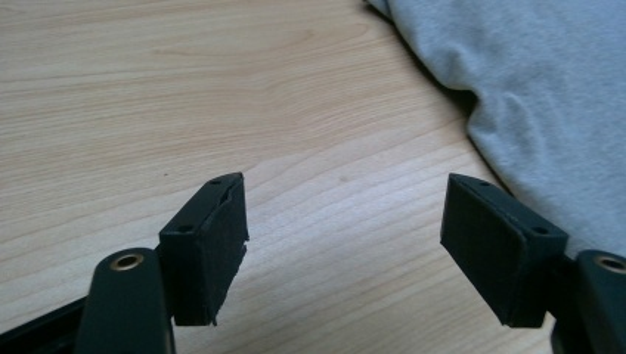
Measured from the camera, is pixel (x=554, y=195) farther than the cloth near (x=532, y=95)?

no

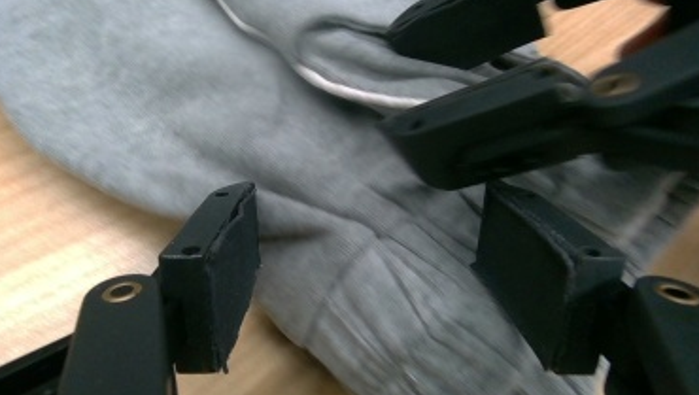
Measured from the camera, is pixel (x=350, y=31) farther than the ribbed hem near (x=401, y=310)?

yes

